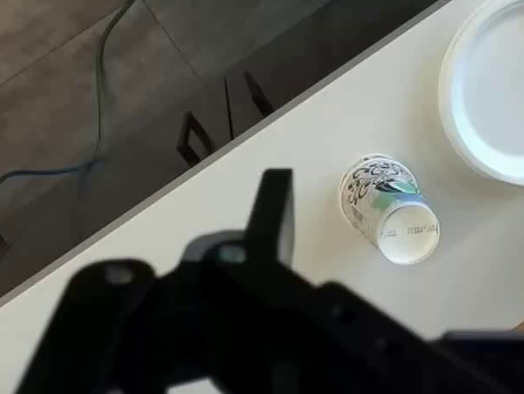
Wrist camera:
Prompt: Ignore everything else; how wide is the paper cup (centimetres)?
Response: The paper cup: about 7.4 centimeters.

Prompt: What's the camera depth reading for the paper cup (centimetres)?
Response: Somewhere near 60.0 centimeters.

